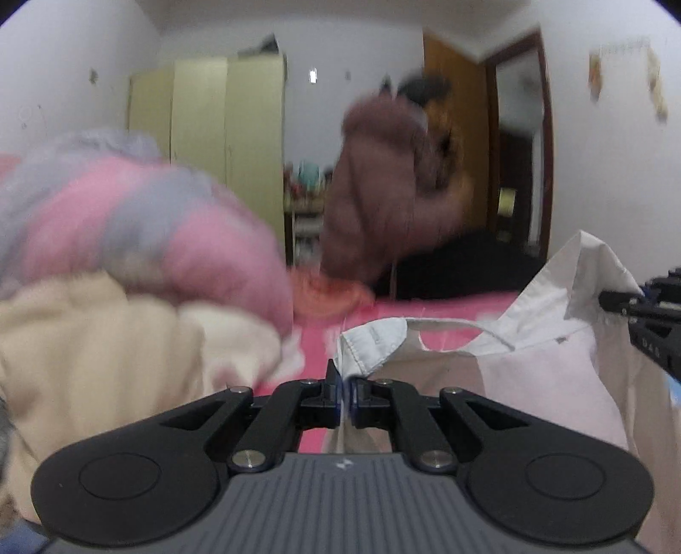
Seen from the camera, the spot at pixel (266, 141) lies at a depth of 199 centimetres.
Compared with the spot at pixel (279, 399), the spot at pixel (524, 85) is farther from the lens by 150 centimetres.
In camera coordinates, the spot at pixel (316, 68) has a depth of 218 centimetres.
The spot at pixel (240, 113) has a depth from the camera of 188 centimetres.
The spot at pixel (98, 110) sits 120 centimetres from the camera.
The distance from the camera to the spot at pixel (482, 428) is 7 centimetres.
The straight-line distance between the spot at pixel (266, 141) and the spot at pixel (524, 85) is 188 centimetres.
